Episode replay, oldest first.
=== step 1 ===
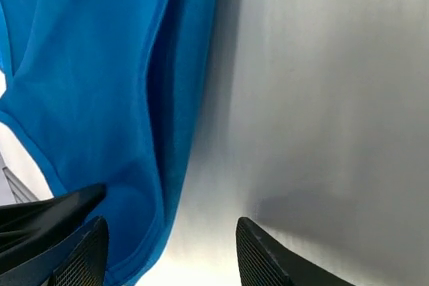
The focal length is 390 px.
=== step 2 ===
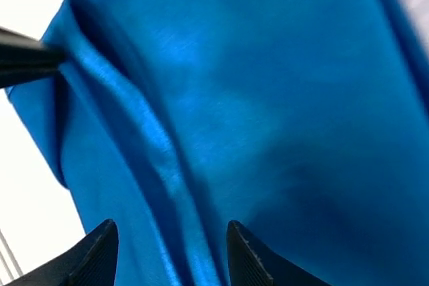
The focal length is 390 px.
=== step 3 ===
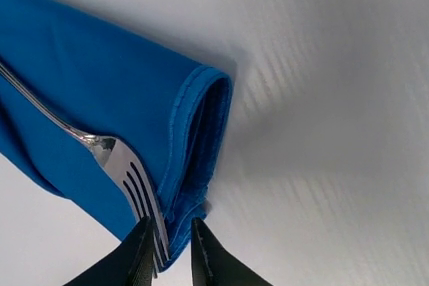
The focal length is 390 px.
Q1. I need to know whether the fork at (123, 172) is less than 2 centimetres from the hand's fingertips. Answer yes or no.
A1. No.

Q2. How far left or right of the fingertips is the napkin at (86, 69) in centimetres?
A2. left: 3.4

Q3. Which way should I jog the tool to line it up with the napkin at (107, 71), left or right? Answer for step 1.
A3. left

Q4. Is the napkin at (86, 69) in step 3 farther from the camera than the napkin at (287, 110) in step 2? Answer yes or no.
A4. Yes.

